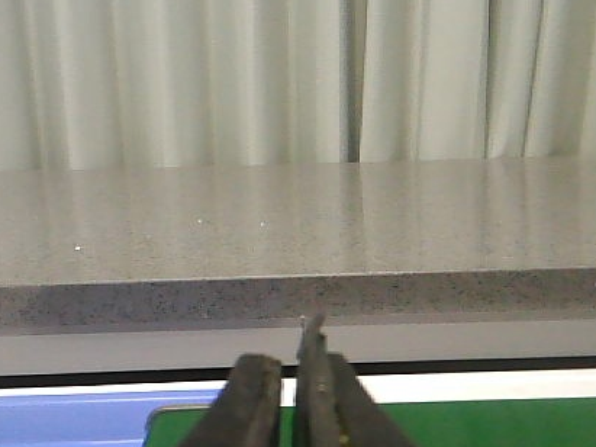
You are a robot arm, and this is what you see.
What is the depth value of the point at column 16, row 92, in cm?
About 116.4 centimetres

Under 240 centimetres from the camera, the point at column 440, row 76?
Yes

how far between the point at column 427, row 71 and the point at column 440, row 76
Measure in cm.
About 2.2 centimetres

